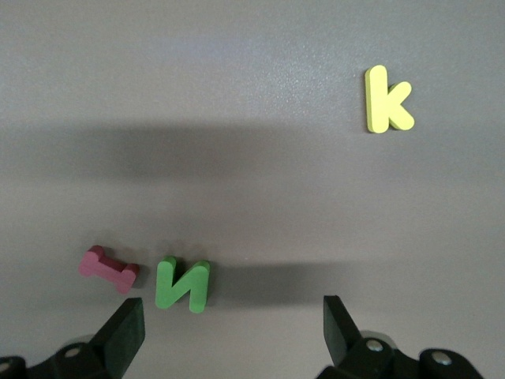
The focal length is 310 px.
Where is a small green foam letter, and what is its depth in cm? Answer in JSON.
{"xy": [193, 282], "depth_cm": 17.7}
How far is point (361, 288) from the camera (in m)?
0.187
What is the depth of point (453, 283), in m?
0.187
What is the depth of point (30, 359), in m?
0.198
